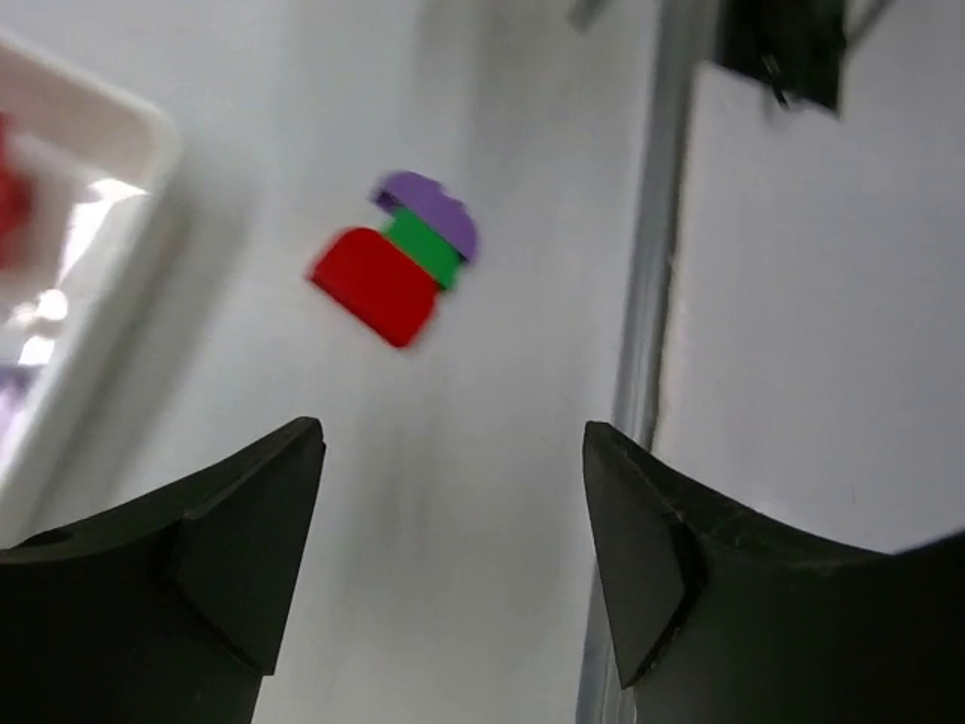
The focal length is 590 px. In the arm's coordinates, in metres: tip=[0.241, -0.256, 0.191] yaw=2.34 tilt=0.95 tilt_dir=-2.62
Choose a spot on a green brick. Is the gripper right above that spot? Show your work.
Green brick: pixel (407, 233)
Where the gripper would land: (356, 404)
Error right in the image ≈ 0.021 m
Error up in the image ≈ 0.089 m
Image right, in the arm's axes = (cos(yaw), sin(yaw)) = (cos(2.34), sin(2.34)) = (-0.696, 0.718)
Image up, in the arm's axes = (-sin(yaw), cos(yaw)) = (-0.718, -0.696)
Move = error right · image right + error up · image up = 0.021 · (-0.696, 0.718) + 0.089 · (-0.718, -0.696) = (-0.079, -0.047) m
Goal = tip + move = (0.241, -0.256) + (-0.079, -0.047) = (0.162, -0.303) m
Distance to move = √((-0.079)² + (-0.047)²) = 0.092 m
Lined up (within 0.02 m)? 0.092 ≥ 0.02, so no
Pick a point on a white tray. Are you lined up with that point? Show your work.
White tray: pixel (98, 151)
Where the gripper would land: (356, 404)
Error right in the image ≈ -0.116 m
Error up in the image ≈ 0.113 m
Image right, in the arm's axes = (cos(yaw), sin(yaw)) = (cos(2.34), sin(2.34)) = (-0.696, 0.718)
Image up, in the arm's axes = (-sin(yaw), cos(yaw)) = (-0.718, -0.696)
Move = error right · image right + error up · image up = -0.116 · (-0.696, 0.718) + 0.113 · (-0.718, -0.696) = (0.000, -0.162) m
Goal = tip + move = (0.241, -0.256) + (0.000, -0.162) = (0.241, -0.418) m
Distance to move = √(0.000² + (-0.162)²) = 0.162 m
Lined up (within 0.02 m)? 0.162 ≥ 0.02, so no
